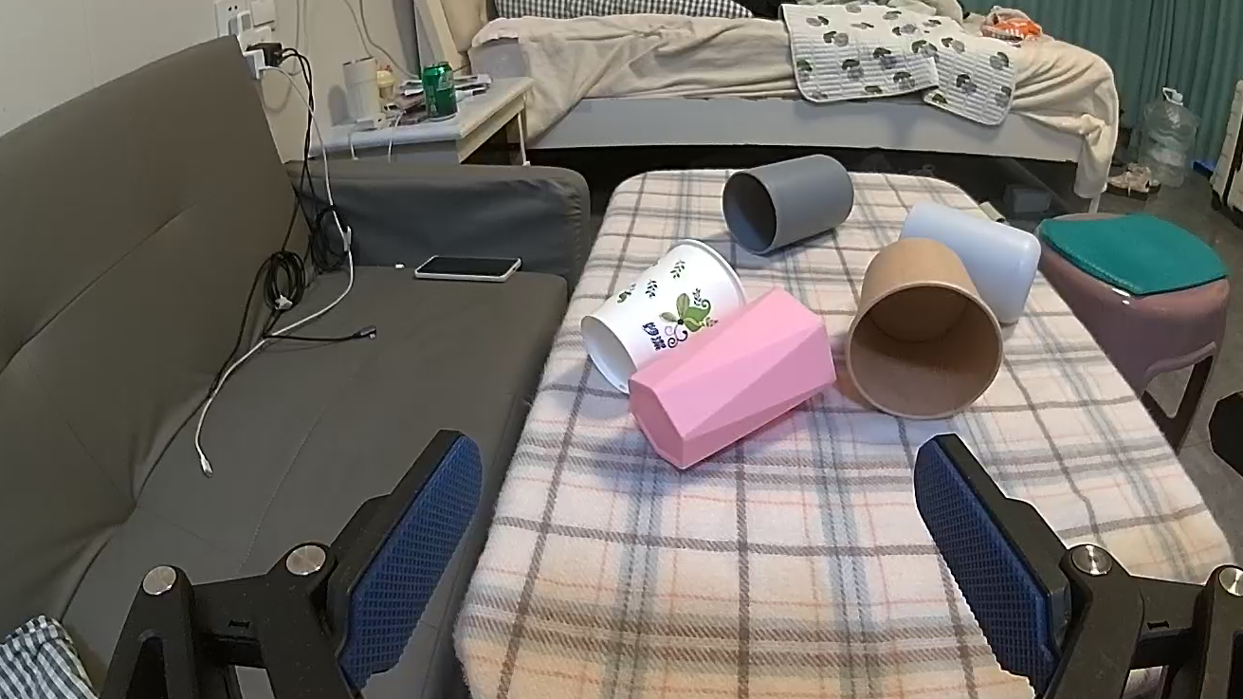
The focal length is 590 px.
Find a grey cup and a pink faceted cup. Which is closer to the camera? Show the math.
Grey cup: at (773, 205), depth: about 48.9 cm
Pink faceted cup: at (767, 358), depth: about 28.2 cm
Depths: 28.2 < 48.9
Answer: pink faceted cup
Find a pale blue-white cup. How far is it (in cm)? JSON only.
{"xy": [999, 256], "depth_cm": 36.6}
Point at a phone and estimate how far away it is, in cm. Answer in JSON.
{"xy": [446, 265], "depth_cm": 86.3}
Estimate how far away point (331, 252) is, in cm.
85.1
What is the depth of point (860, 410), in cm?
32.0
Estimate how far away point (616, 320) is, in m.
0.313
